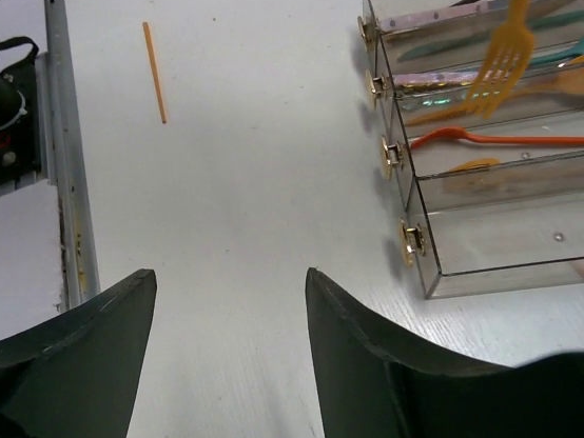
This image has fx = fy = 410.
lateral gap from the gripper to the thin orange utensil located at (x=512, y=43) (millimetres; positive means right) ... +263
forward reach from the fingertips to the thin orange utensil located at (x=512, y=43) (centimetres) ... 31.5
